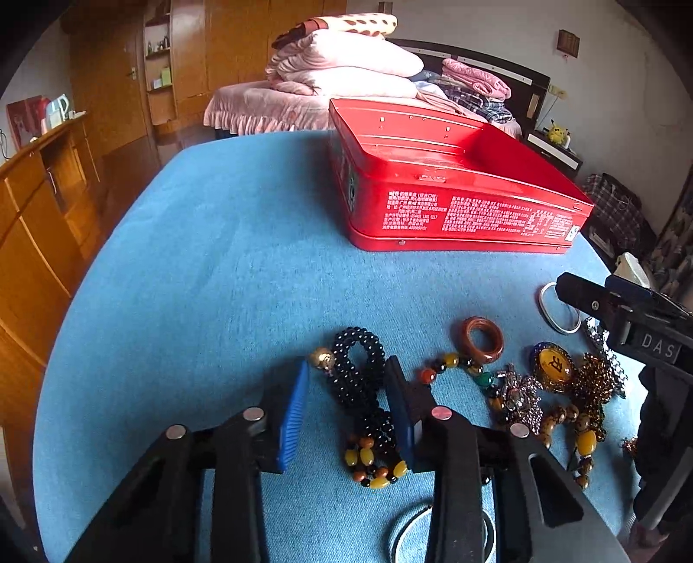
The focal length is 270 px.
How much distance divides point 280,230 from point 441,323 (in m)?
0.13

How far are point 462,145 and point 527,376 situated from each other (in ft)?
1.17

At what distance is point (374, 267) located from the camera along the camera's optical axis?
17.4 cm

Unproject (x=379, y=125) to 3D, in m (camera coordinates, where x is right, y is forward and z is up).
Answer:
(0.044, 0.306, 0.229)

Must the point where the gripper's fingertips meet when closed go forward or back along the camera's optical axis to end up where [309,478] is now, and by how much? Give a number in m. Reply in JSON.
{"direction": "back", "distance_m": 0.038}

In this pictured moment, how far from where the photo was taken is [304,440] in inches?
4.09

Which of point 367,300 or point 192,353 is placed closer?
point 192,353

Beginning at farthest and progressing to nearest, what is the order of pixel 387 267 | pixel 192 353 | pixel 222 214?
pixel 222 214 → pixel 387 267 → pixel 192 353

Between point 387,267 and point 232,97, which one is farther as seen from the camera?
point 232,97

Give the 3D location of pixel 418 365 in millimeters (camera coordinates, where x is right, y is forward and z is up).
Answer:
(37, 131, -36)

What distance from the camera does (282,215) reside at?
204mm

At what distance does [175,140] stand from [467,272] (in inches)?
124.95

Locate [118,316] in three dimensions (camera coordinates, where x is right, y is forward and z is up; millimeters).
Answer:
(-154, 131, -14)

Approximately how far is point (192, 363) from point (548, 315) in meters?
0.23

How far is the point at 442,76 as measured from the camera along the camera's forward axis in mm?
1285

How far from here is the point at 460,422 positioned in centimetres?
7.1

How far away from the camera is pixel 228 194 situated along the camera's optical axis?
22.4 cm

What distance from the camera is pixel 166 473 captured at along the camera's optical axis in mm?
45

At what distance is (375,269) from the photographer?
0.568 ft

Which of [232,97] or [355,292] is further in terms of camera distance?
[232,97]

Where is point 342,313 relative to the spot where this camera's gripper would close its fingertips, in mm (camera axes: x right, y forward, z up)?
(-2, 18, 24)

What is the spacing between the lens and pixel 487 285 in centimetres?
17.2

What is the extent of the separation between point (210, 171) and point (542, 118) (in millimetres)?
2590

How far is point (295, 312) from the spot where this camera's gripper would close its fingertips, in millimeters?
41

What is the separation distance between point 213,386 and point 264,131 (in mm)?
1275

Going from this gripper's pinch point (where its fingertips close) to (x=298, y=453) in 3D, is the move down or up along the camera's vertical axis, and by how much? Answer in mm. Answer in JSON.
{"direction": "down", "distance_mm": 34}

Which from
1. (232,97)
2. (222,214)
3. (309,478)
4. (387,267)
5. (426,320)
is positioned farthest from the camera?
(232,97)
